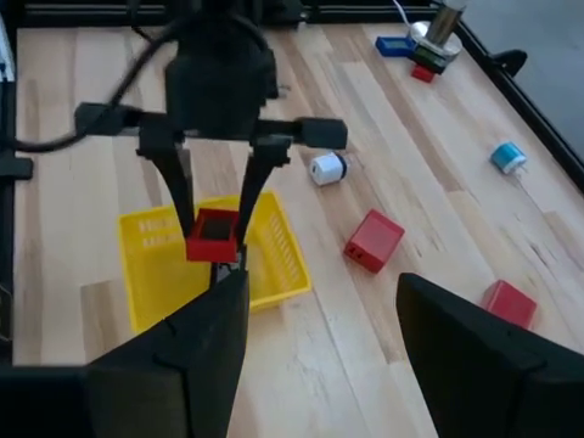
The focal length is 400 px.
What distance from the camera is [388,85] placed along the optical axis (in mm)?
628

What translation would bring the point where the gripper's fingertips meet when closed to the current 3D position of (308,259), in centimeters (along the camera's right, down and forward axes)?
(0.8, 2.5, 31.9)

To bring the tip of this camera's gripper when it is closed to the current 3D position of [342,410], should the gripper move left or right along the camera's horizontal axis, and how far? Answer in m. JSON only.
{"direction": "right", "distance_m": 0.035}

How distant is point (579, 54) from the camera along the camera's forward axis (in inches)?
110.44

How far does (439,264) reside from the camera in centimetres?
45.8

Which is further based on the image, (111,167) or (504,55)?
(504,55)

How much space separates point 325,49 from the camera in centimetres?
64.9

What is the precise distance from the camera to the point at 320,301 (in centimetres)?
40.3

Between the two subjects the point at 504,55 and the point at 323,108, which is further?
the point at 504,55

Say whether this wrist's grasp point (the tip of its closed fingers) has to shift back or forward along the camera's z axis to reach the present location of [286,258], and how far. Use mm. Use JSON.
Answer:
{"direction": "forward", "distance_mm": 271}

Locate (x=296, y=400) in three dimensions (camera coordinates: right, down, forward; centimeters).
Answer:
(0.4, 16.1, 34.7)

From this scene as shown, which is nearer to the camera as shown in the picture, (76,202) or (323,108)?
(76,202)

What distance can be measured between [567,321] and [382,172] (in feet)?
0.906

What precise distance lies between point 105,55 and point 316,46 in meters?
0.323

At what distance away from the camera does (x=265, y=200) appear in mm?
398

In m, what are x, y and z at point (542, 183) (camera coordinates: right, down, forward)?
(0.364, -0.052, 0.573)

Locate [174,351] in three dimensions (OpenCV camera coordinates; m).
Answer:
(-0.019, 0.021, 0.062)

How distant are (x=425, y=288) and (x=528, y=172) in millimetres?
586

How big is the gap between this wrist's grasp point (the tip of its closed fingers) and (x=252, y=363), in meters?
0.276

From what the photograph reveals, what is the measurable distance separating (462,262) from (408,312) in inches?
16.10

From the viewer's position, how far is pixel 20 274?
359mm

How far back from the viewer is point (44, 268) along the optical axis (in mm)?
367

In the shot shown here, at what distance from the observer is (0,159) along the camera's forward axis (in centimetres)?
40.9

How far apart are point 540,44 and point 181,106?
11.014 feet

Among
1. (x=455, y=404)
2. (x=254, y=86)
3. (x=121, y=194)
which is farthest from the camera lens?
(x=121, y=194)

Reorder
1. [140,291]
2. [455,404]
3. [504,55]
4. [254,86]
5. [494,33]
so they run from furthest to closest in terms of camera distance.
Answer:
[494,33], [504,55], [140,291], [254,86], [455,404]

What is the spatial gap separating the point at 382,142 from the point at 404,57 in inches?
8.82
